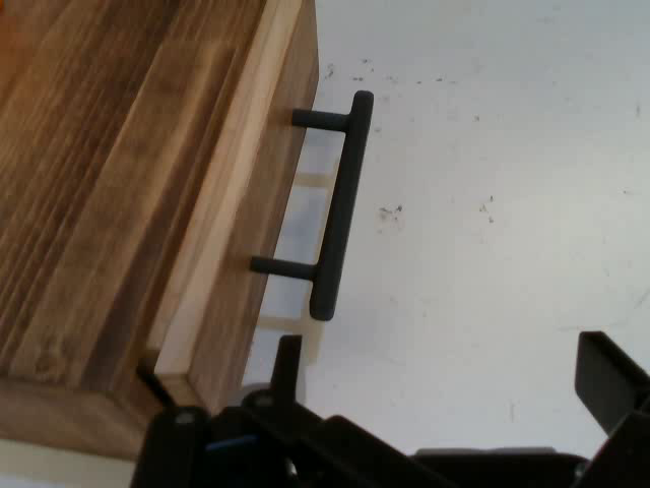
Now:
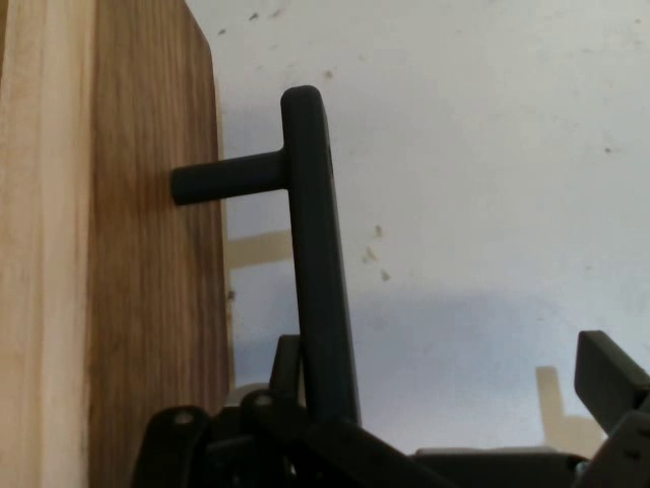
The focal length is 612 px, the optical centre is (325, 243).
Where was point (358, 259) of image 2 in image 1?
[476, 209]
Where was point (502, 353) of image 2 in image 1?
[548, 269]
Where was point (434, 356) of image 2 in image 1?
[510, 262]
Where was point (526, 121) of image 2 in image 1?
[585, 168]
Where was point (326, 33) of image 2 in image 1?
[481, 98]
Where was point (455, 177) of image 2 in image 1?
[540, 184]
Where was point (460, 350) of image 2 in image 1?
[525, 263]
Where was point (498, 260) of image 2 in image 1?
[555, 227]
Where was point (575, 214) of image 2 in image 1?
[602, 216]
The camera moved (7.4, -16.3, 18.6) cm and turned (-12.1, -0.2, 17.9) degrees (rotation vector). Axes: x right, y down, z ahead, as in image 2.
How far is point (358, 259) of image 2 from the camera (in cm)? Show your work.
Same point in image 1: (476, 209)
Lens distortion: small
Corrected for the turn = (476, 209) rotated by (12.1, 0.2, -17.9) degrees = (446, 30)
Parallax in y = 30 − 259 = -229 px
Pixels from centre = 30 − 243 = -213 px
Depth = (focal length × move down − pixels from centre × move ahead) / parallax = (612 × (-16.3) − (-213) × 18.6) / (-229) = (-9975.6 − (-3961.8)) / (-229) = -6013.8 / (-229) = 26.3 cm
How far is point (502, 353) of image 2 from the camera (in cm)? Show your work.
Same point in image 1: (548, 269)
Lens distortion: small
Corrected for the turn = (548, 269) rotated by (12.1, 0.2, -17.9) degrees = (533, 68)
Parallax in y = 68 − 353 = -285 px
Pixels from centre = 68 − 243 = -175 px
Depth = (focal length × move down − pixels from centre × move ahead) / parallax = (612 × (-16.3) − (-175) × 18.6) / (-285) = (-9975.6 − (-3255)) / (-285) = -6720.6 / (-285) = 23.6 cm
